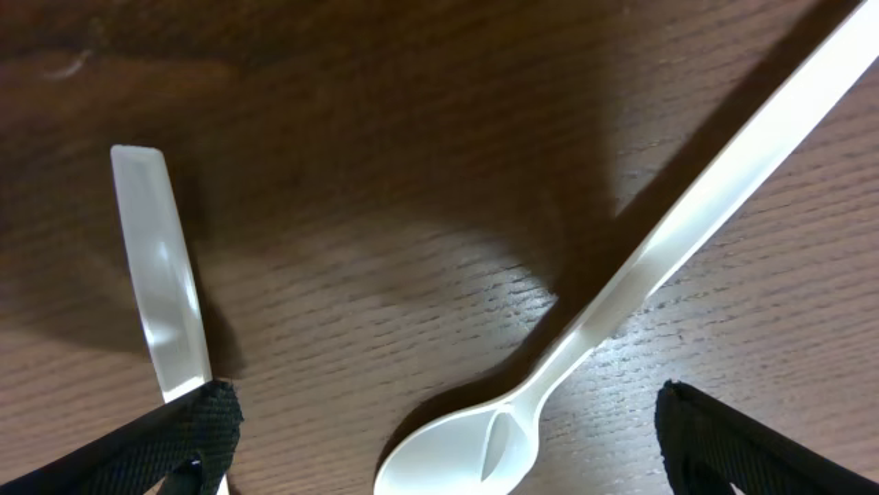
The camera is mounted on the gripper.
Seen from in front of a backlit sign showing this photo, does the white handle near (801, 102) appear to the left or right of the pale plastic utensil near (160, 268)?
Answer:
right
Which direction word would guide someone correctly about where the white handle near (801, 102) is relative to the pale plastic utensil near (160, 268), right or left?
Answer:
right
